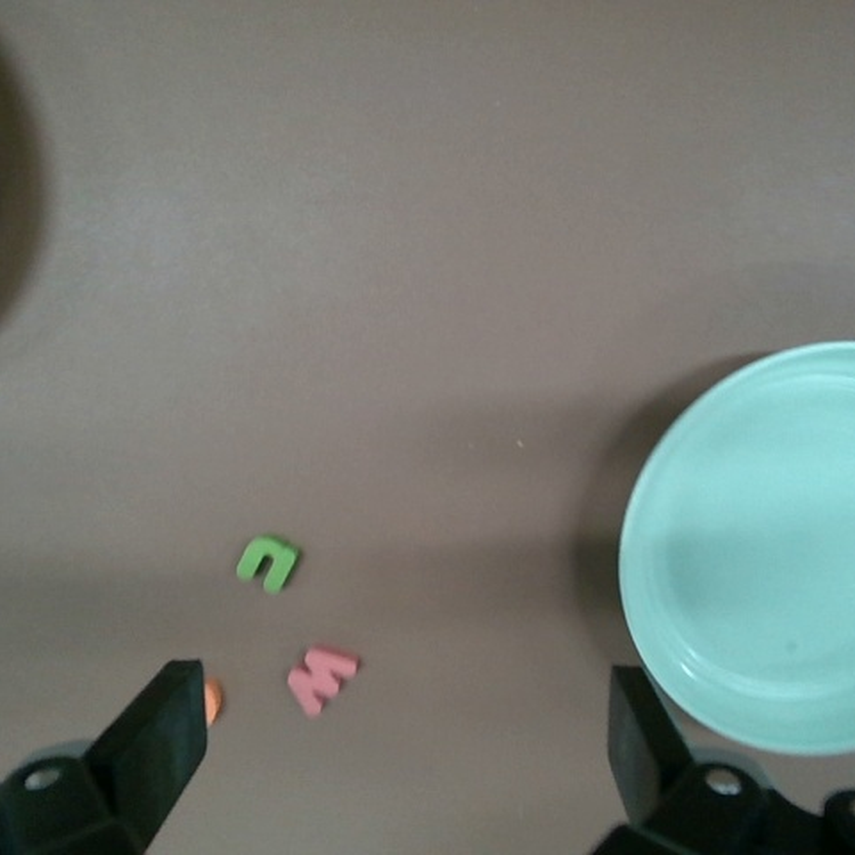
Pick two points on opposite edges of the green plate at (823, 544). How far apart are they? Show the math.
Actual size: about 19.9 cm
Edges: (821, 344), (821, 756)
Size in pixels = 756 - 344 = 412 px
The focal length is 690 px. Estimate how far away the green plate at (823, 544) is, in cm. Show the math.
Depth = focal length * actual size / size in pixels = 690 * 19.9 / 412 = 33.3 cm
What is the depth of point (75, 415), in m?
0.328
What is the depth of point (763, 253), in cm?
32.0
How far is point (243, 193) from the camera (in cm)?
31.4
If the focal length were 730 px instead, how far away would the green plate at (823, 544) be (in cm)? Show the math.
Depth = focal length * actual size / size in pixels = 730 * 19.9 / 412 = 35.3 cm
